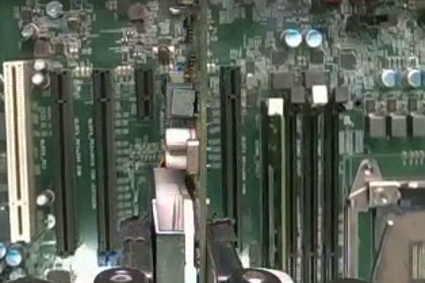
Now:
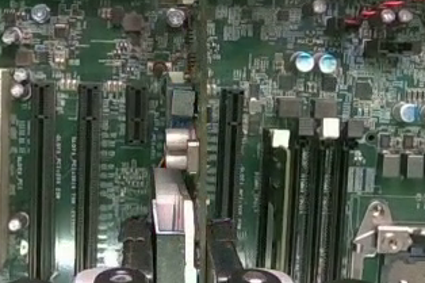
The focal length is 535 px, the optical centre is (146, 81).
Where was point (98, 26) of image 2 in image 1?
[106, 17]
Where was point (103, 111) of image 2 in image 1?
[115, 94]
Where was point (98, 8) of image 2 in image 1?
[105, 1]
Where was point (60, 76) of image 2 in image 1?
[74, 64]
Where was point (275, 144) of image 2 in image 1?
[271, 112]
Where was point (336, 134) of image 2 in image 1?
[325, 100]
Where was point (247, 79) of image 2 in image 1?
[242, 57]
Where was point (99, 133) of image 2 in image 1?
[113, 113]
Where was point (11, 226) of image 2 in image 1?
[39, 202]
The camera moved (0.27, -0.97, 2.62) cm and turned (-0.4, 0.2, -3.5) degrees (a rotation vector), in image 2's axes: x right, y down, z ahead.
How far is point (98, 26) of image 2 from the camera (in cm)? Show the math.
In image 1: (106, 17)
Lens distortion: small
With the camera's turn undone = (106, 17) rotated by (0.4, -0.2, 3.5) degrees = (108, 11)
Shift in y = 11 - 26 = -15 px
Pixels from centre = 11 - 81 = -70 px
Depth = (focal length * move down - pixels from centre * move ahead) / shift = (535 * (-0.97) - (-70) * 2.62) / (-15) = (-518.95 - (-183.4)) / (-15) = -335.55 / (-15) = 22.4 cm
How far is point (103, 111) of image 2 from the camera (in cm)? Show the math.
In image 1: (115, 94)
Lens distortion: small
With the camera's turn undone = (115, 94) rotated by (0.4, -0.2, 3.5) degrees = (113, 88)
Shift in y = 88 - 111 = -23 px
Pixels from centre = 88 - 81 = 7 px
Depth = (focal length * move down - pixels from centre * move ahead) / shift = (535 * (-0.97) - 7 * 2.62) / (-23) = (-518.95 - 18.34) / (-23) = -537.29 / (-23) = 23.4 cm
